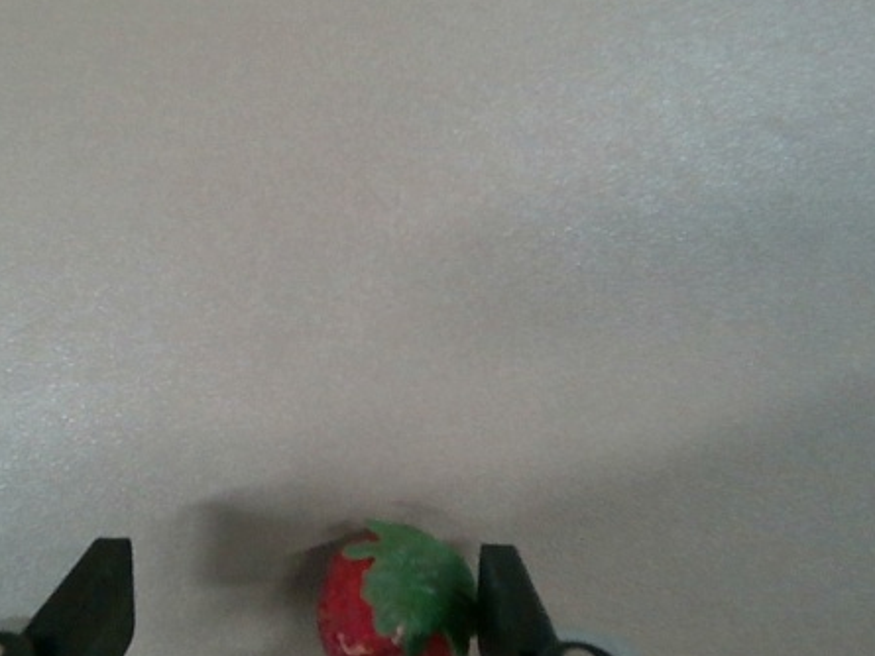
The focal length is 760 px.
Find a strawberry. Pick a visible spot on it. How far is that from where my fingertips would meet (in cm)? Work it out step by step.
Where the fingertips would meet: at (302, 600), depth ~ 16.4 cm
Strawberry: at (398, 590), depth ~ 14.2 cm
Forward = object depth - fingertip depth = 14.2 - 16.4 = -2.2 cm
Right of the fingertips ~ 1.9 cm
Down from the fingertips ~ -1.0 cm
Straight-line distance = sqrt(forward**2 + right**2 + down**2) = sqrt((-2.2)**2 + 1.9**2 + (-1.0)**2) = 3.1 cm
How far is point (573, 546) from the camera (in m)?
0.167
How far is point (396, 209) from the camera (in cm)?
17.2
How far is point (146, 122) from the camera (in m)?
0.176
